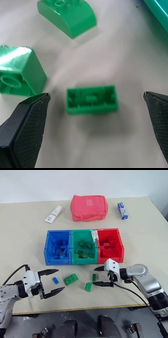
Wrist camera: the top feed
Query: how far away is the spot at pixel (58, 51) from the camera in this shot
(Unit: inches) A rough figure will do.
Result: 5 inches.
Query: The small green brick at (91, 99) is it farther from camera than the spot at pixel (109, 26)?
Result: Nope.
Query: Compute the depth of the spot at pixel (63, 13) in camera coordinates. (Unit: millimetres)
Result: 126 millimetres.
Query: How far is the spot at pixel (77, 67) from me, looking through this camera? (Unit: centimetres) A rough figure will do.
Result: 13 centimetres.
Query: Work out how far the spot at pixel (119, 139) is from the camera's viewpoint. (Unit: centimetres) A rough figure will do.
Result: 10 centimetres.
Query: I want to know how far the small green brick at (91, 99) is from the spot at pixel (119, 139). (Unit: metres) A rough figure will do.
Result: 0.03 metres.
